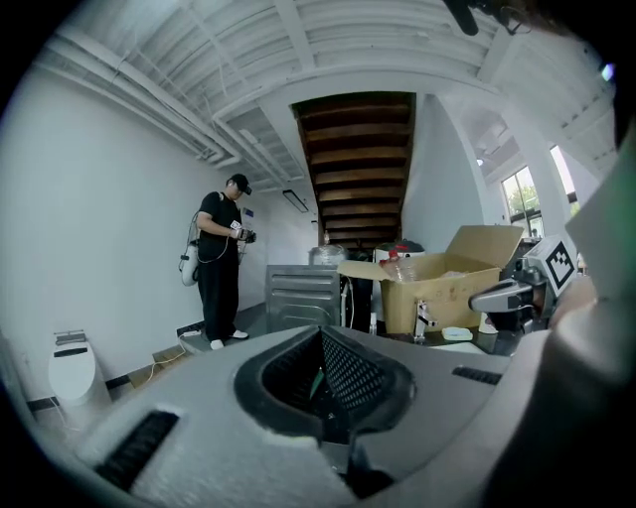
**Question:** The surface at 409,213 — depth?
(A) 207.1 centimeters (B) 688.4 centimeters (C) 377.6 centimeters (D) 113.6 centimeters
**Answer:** (A) 207.1 centimeters

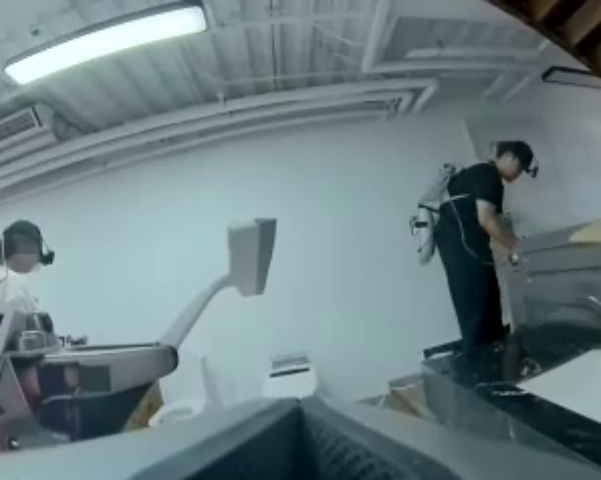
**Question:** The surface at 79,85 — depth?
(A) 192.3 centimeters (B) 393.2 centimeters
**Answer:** (A) 192.3 centimeters

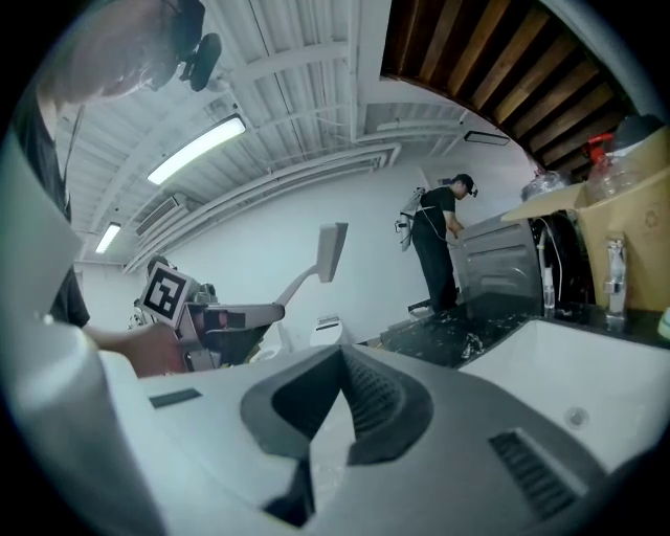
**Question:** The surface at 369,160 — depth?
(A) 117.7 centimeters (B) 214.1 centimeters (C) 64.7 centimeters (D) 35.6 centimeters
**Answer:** (B) 214.1 centimeters

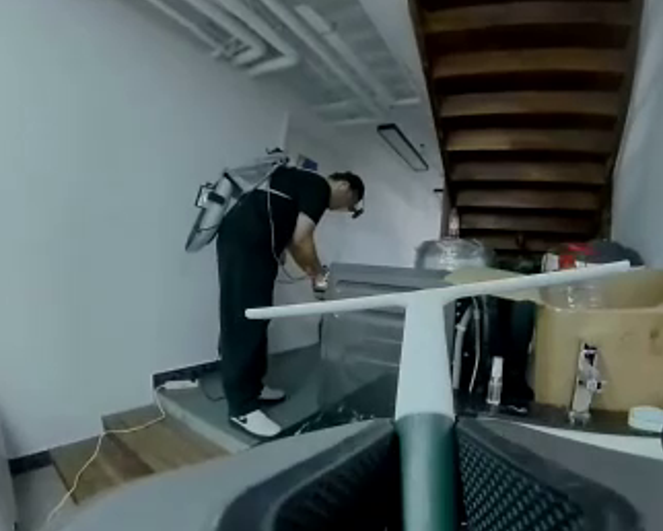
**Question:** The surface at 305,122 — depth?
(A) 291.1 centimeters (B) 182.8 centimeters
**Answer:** (A) 291.1 centimeters

